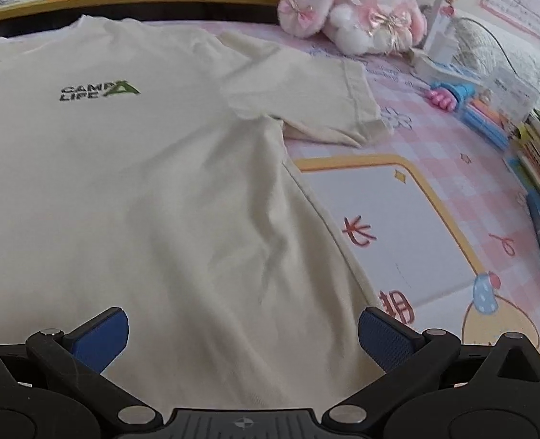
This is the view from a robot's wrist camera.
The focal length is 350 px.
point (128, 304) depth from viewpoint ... 18.1 centimetres.
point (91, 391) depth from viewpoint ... 5.9 centimetres.
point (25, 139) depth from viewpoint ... 23.8 centimetres.
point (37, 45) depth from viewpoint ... 32.3 centimetres.
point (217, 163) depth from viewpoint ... 26.2 centimetres.
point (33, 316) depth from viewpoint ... 16.0 centimetres.
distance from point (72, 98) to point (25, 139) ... 6.5 centimetres.
